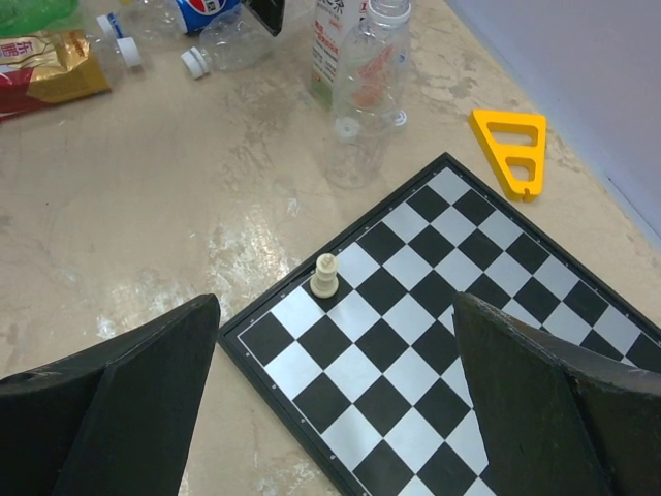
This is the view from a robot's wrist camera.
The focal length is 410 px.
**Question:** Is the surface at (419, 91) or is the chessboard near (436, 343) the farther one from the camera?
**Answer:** surface at (419, 91)

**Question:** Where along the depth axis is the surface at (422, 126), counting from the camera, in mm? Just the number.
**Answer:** 501

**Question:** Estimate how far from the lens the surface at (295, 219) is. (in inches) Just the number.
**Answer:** 16.9

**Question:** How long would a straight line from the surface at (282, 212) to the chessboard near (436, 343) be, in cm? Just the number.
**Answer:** 20.4

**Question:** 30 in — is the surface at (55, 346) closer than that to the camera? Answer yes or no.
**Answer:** yes

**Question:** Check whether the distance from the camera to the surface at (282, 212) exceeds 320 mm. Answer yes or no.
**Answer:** yes

